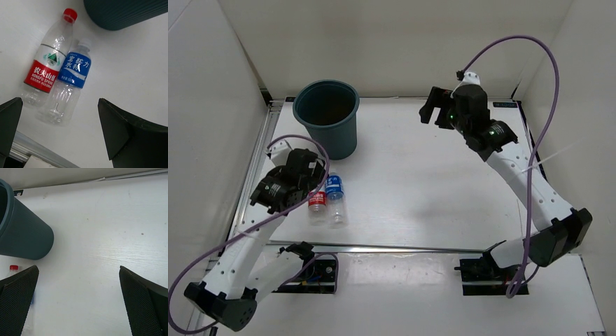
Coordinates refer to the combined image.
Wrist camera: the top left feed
Q1. What's the biggest dimension of the red bottle at pixel (48, 68) (cm)? Roughly is fine.
A1. 23 cm

Q2. Give the depth of the bin at pixel (122, 12) relative to the camera. Use cm. Roughly is fine.
A2. 26 cm

Q3. Is the red bottle at pixel (48, 68) small enough across to fit a 4 cm opening?
A3. no

Q4. How far from the camera would you say the red bottle at pixel (48, 68) is (cm)? Roughly is fine.
A4. 28 cm

